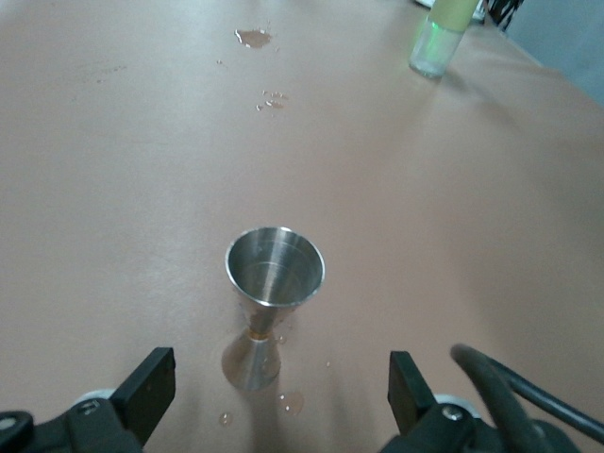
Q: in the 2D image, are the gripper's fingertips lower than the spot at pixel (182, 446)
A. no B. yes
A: A. no
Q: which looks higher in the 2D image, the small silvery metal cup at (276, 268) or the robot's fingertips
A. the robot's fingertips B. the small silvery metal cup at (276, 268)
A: B. the small silvery metal cup at (276, 268)
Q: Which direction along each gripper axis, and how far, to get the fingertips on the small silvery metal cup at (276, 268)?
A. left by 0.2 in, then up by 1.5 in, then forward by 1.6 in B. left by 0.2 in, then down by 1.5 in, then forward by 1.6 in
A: A. left by 0.2 in, then up by 1.5 in, then forward by 1.6 in
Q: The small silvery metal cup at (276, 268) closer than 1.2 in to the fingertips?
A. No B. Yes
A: A. No
